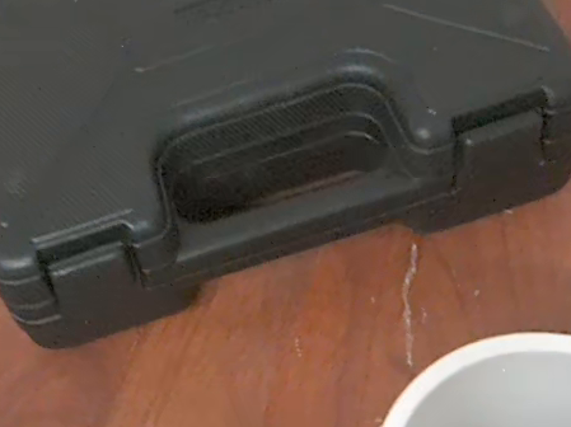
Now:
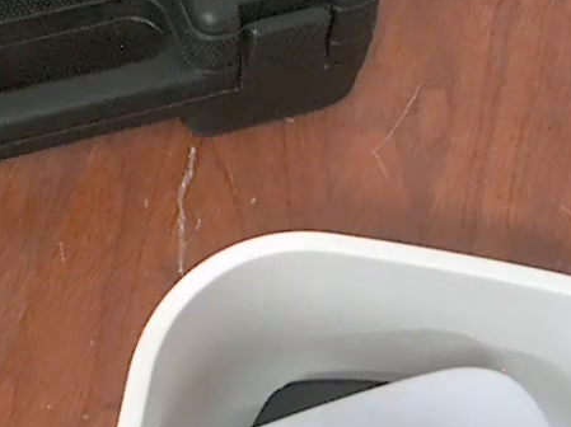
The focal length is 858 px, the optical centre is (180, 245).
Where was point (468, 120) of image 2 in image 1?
out of view
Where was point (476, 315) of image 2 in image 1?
out of view
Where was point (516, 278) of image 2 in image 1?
out of view
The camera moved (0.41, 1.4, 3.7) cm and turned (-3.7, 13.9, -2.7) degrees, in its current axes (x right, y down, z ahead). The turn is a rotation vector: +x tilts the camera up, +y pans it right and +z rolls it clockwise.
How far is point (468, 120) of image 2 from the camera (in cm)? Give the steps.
Same point in image 1: out of view, so can't triangulate
Depth: about 34.3 cm
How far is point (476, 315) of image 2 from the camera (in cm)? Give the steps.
Same point in image 1: out of view, so can't triangulate
Depth: about 24.5 cm
